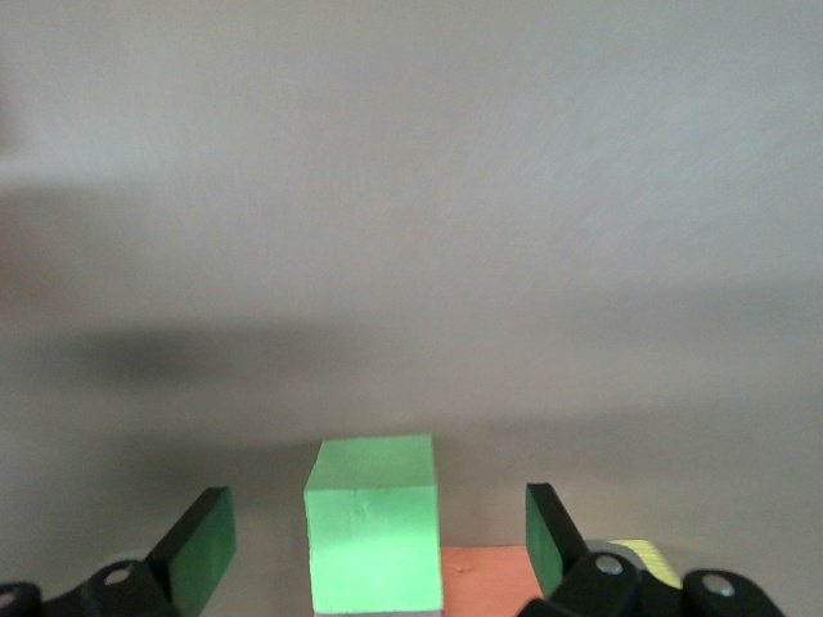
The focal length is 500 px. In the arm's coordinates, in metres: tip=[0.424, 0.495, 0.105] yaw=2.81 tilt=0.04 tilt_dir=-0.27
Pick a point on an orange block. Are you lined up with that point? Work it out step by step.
Orange block: at (490, 581)
Going straight down, the gripper lands at: (401, 398)
Gap right in the picture ≈ 0.045 m
Gap up in the picture ≈ -0.088 m
Picture right, in the arm's axes = (cos(yaw), sin(yaw)) = (cos(2.81), sin(2.81)) = (-0.946, 0.326)
Picture up, in the arm's axes = (-sin(yaw), cos(yaw)) = (-0.326, -0.946)
Move = gap right × picture right + gap up × picture up = 0.045 × (-0.946, 0.326) + (-0.088) × (-0.326, -0.946) = (-0.014, 0.098) m
New position = tip + move = (0.424, 0.495) + (-0.014, 0.098) = (0.410, 0.593) m
Distance to move = √((-0.014)² + 0.098²) = 0.099 m
Lined up (within 0.02 m)? 0.099 ≥ 0.02, so no
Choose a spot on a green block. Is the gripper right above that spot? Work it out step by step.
Green block: at (369, 495)
Going straight down, the gripper lands at: (401, 398)
Gap right in the picture ≈ -0.011 m
Gap up in the picture ≈ -0.025 m
Picture right, in the arm's axes = (cos(yaw), sin(yaw)) = (cos(2.81), sin(2.81)) = (-0.946, 0.326)
Picture up, in the arm's axes = (-sin(yaw), cos(yaw)) = (-0.326, -0.946)
Move = gap right × picture right + gap up × picture up = -0.011 × (-0.946, 0.326) + (-0.025) × (-0.326, -0.946) = (0.019, 0.020) m
New position = tip + move = (0.424, 0.495) + (0.019, 0.020) = (0.443, 0.515) m
Distance to move = √(0.019² + 0.020²) = 0.028 m
Lined up (within 0.02 m)? 0.028 ≥ 0.02, so no
